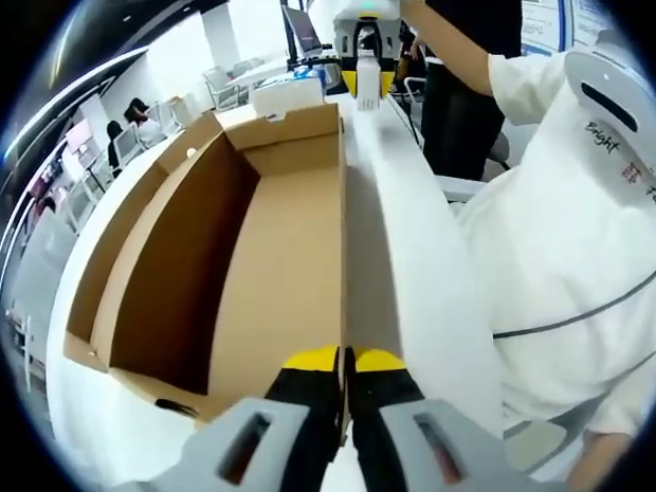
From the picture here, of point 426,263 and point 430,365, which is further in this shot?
point 426,263

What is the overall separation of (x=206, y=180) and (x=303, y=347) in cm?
19.9

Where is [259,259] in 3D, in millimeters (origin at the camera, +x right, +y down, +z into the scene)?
(-69, 14, 218)

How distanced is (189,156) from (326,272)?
269mm

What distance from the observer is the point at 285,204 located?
262 millimetres

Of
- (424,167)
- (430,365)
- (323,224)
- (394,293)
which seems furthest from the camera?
(424,167)

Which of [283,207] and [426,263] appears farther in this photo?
[283,207]

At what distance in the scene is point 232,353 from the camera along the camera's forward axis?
0.164 meters

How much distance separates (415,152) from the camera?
0.298 m

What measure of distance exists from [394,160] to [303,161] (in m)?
0.128

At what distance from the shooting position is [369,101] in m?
0.241

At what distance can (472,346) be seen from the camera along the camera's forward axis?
0.451ft

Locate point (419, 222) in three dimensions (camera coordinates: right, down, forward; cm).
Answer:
(9.5, -2.5, 21.8)

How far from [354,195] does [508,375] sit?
0.836 feet

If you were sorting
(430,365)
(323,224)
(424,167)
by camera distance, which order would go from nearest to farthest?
(430,365)
(323,224)
(424,167)

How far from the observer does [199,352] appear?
165 mm

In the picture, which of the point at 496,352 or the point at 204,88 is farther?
the point at 204,88

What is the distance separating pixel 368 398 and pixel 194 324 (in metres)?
0.182

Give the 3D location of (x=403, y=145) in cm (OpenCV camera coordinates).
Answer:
(11.8, -16.0, 31.3)

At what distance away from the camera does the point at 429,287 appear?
0.176 meters

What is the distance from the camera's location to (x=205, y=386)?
145 mm

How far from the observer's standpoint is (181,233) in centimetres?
17.5

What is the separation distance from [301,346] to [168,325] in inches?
4.54
